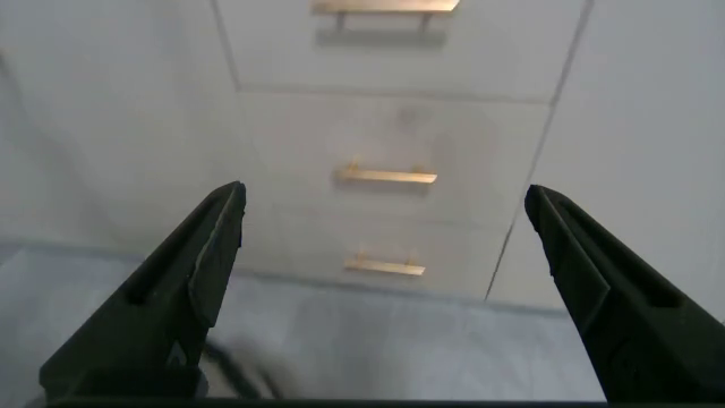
**please estimate depth for the surface at <124, 36>
Report lengths in meters. Digits only.**
0.485

**Work out whether the surface at <270, 345> or the surface at <381, 222> is the more distant one.**
surface at <270, 345>

**Which sits in front relative to the camera, the surface at <177, 196> or the surface at <397, 308>?**
surface at <177, 196>

**Please report the distance between the lens and the surface at <244, 345>. Report lengths in meters. Digits only.**
0.782

